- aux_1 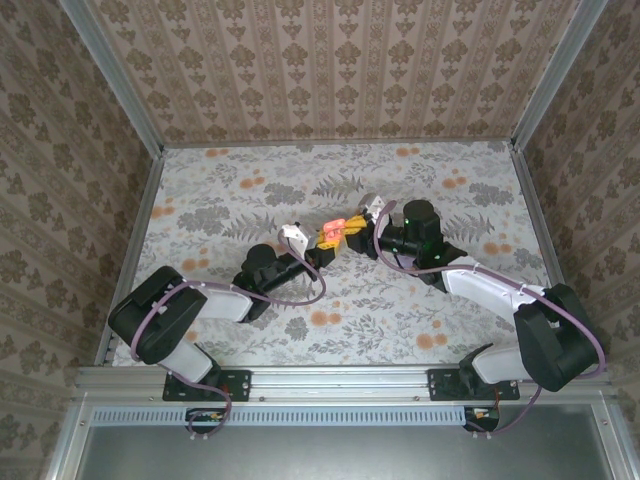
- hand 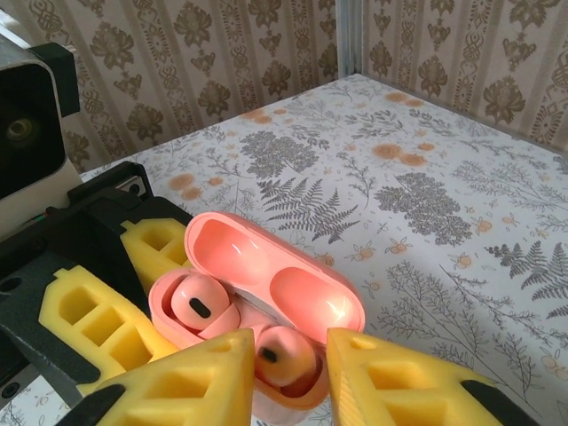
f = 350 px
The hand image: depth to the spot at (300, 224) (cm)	41.3
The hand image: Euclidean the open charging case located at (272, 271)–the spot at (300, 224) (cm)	31.3
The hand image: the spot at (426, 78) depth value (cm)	63.8
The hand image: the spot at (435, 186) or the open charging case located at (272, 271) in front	open charging case located at (272, 271)
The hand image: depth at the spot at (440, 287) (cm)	32.0
